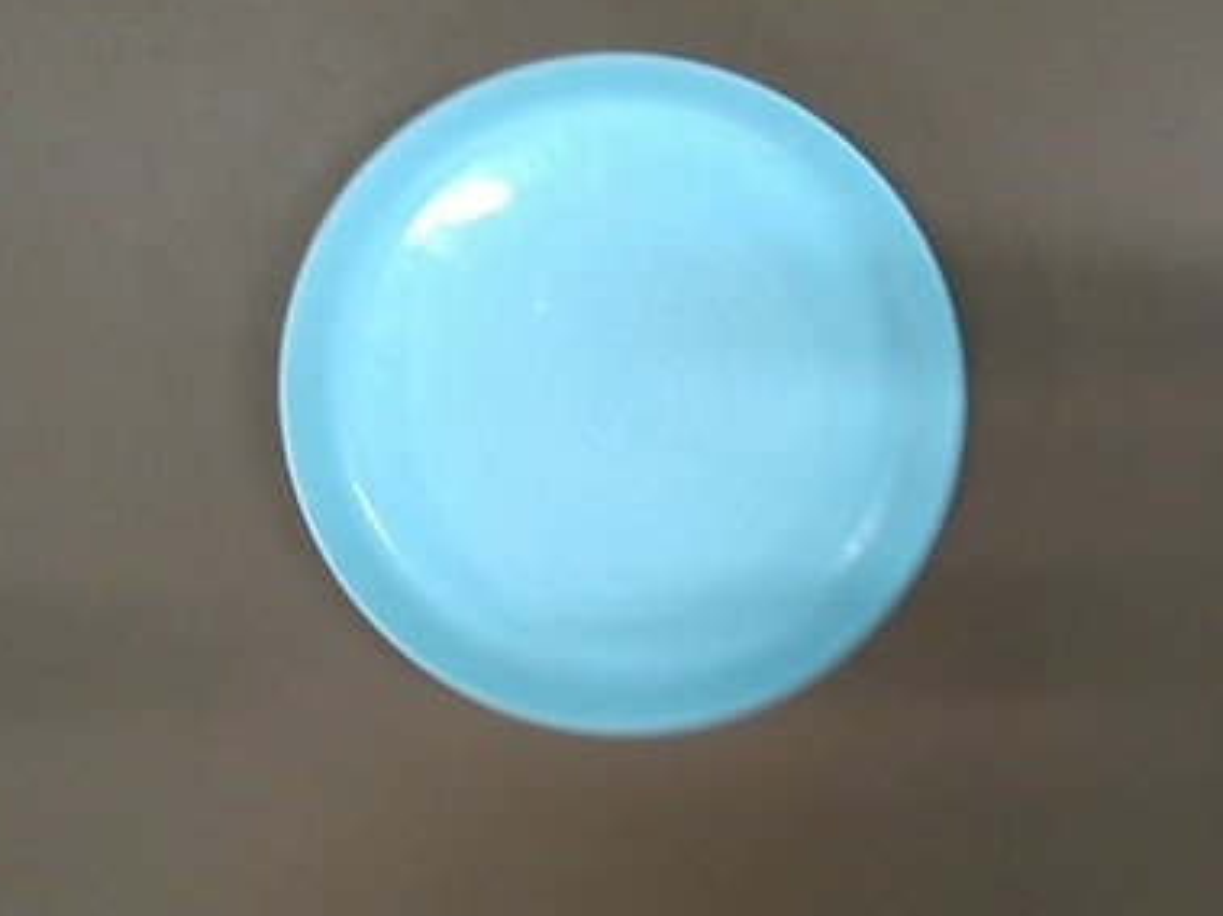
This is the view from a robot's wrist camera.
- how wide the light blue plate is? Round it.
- ~19 cm
